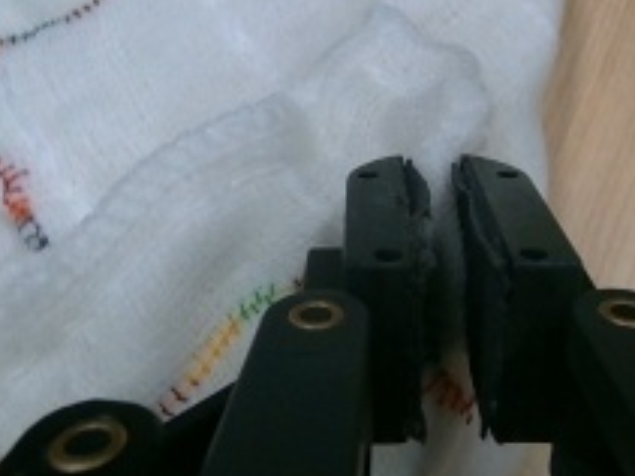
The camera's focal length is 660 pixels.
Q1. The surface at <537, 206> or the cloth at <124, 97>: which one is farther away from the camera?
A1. the cloth at <124, 97>

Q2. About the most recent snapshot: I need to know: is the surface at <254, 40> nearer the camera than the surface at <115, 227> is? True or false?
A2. false

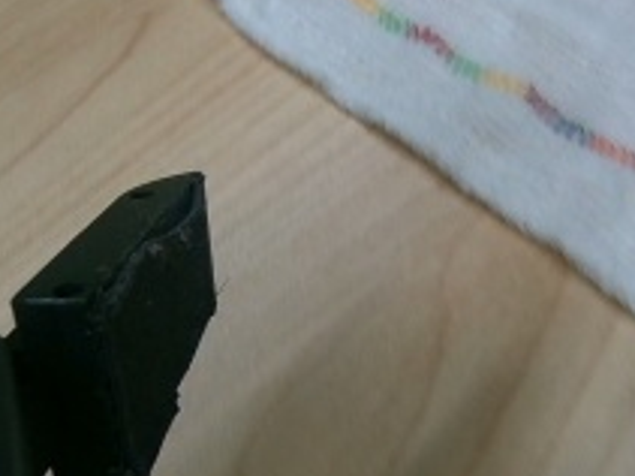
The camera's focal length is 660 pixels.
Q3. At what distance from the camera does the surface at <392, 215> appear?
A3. 14.0 centimeters

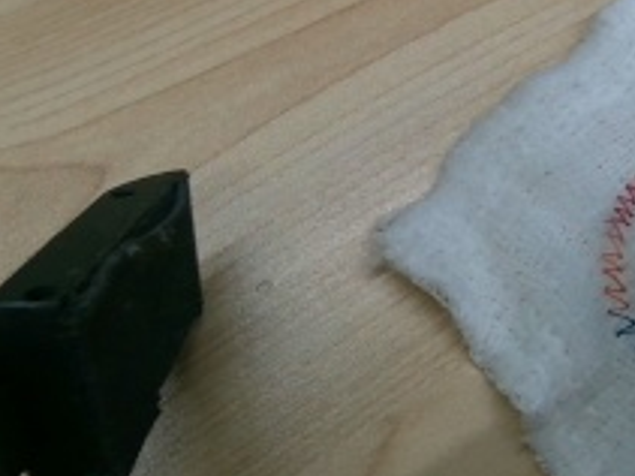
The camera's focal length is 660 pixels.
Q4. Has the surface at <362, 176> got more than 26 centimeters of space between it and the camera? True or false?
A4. false

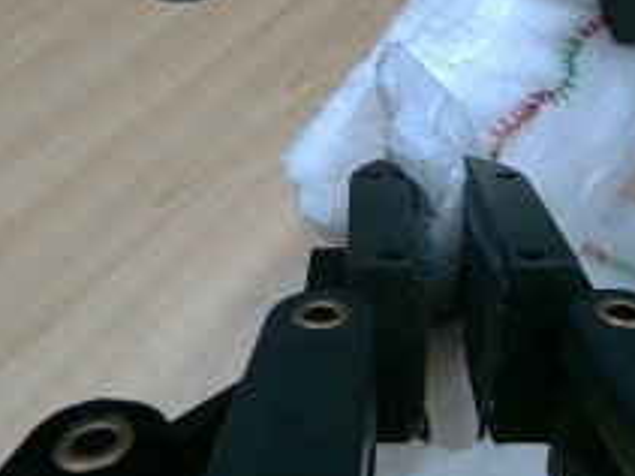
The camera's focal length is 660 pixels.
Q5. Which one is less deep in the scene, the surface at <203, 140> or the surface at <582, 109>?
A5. the surface at <582, 109>

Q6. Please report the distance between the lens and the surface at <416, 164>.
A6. 9.6 centimeters

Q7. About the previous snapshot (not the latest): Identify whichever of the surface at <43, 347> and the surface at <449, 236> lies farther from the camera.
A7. the surface at <449, 236>

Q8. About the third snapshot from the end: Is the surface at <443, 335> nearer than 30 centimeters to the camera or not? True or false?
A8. true

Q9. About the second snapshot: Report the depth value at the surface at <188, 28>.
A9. 16.4 centimeters

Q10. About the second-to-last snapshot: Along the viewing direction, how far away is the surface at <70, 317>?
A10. 6.4 centimeters

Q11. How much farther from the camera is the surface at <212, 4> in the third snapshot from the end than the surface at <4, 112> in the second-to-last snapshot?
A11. 4.5 centimeters

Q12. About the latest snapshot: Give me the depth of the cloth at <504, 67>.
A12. 13.5 centimeters

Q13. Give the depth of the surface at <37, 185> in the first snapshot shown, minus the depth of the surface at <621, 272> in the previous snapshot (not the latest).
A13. 3.3 centimeters

